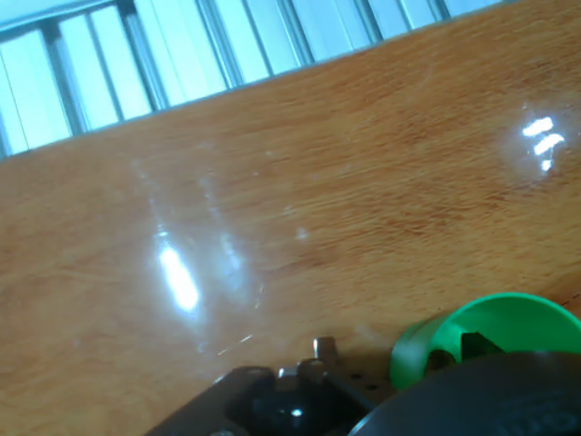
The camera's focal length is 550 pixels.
How far away does the point at (512, 34) sit from the point where this was shot? (Unit: centimeters) A rough figure will do.

34 centimeters.

From this vantage point, how far off is the point at (363, 103)? (Unit: centimeters) A rough figure will do.

32 centimeters.

What distance separates the point at (178, 181) from the camera? (Unit: centimeters) A rough figure will do.

31 centimeters.

I'd like to know the distance between the point at (256, 164) and the point at (363, 103). (Unit: centimeters) A rough figure will do.

7 centimeters.

Say how far the point at (178, 181) is from the point at (191, 348). (Unit: centimeters) A rough figure will do.

9 centimeters.

distance from the point at (280, 156) to the point at (256, 313)? (Unit: centimeters) A rough figure will do.

9 centimeters.

depth of the point at (191, 348)
(Unit: centimeters) A rough figure will do.

29 centimeters.

